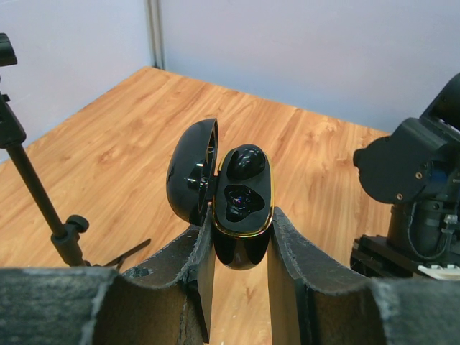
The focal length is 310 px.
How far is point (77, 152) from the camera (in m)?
0.599
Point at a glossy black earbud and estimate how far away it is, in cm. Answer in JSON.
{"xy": [248, 161], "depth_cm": 12.5}
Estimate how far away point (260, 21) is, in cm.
74.3
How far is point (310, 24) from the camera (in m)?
0.706
